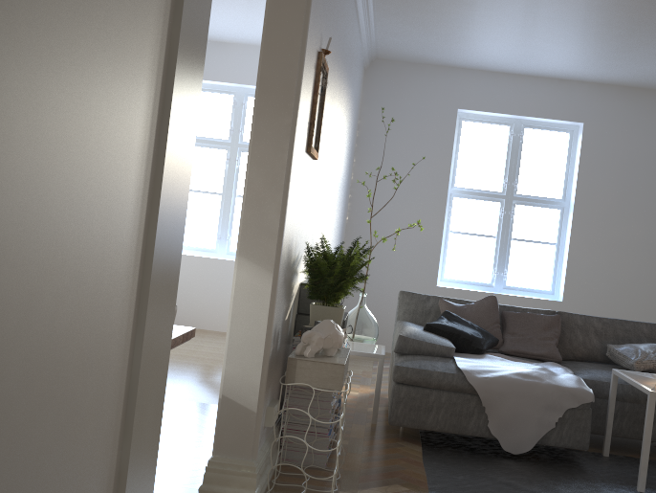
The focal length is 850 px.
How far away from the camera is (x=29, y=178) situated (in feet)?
2.28

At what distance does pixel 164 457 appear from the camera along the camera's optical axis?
385cm

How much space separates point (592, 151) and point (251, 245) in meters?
5.53

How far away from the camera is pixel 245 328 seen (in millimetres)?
3324

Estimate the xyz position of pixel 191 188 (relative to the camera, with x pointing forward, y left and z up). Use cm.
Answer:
(853, 136, 58)

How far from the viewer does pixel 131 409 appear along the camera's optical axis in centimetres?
106

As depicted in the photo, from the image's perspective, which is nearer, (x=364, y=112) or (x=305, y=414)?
(x=305, y=414)

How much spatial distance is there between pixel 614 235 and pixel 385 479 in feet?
16.1

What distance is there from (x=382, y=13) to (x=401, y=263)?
259 cm

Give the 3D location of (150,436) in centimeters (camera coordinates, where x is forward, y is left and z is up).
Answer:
(114, 24, -25)

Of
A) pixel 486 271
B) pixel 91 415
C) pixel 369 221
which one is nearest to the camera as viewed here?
pixel 91 415

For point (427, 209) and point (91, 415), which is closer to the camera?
point (91, 415)

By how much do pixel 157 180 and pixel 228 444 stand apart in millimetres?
2446

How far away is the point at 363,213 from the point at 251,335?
492 centimetres

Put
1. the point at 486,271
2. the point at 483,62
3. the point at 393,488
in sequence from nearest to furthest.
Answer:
the point at 393,488 → the point at 483,62 → the point at 486,271

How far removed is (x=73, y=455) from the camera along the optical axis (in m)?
0.88

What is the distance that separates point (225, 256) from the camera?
846 centimetres

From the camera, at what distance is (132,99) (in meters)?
0.93

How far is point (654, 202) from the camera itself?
26.1ft

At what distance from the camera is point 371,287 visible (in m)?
8.15

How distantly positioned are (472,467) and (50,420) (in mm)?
3706

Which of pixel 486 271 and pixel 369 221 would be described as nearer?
pixel 369 221

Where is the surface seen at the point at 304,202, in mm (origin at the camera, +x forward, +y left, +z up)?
(4091, 112, 212)
